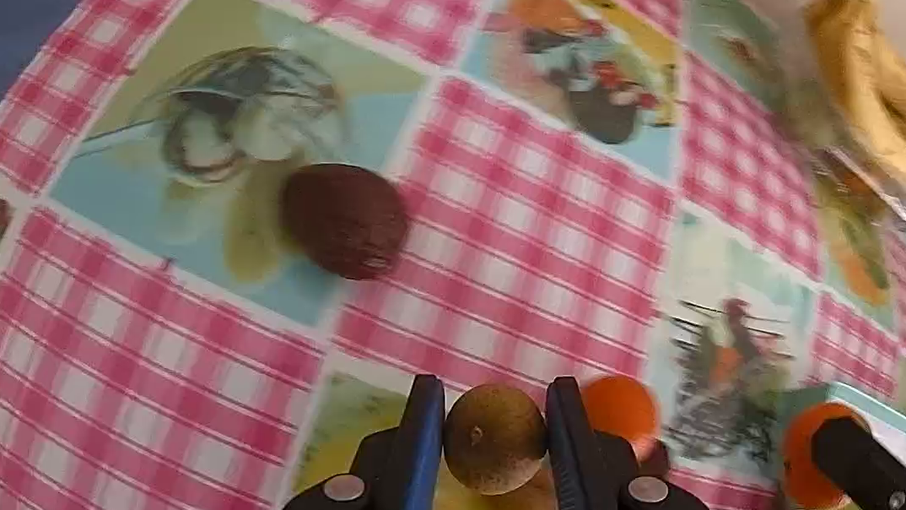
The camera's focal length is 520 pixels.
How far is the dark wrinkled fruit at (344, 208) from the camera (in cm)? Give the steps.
Physical size ≈ 3.4 cm
Edges: (324, 270), (358, 167)
Size in the image = √((358 - 324)² + (270 - 167)²) = 108 px
Distance from the camera = focal length · physical size / size in the image = 520 · 3.4 / 108 = 16.4 cm
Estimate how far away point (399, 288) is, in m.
0.18
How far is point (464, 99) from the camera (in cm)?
21.2
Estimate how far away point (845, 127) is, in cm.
26.8
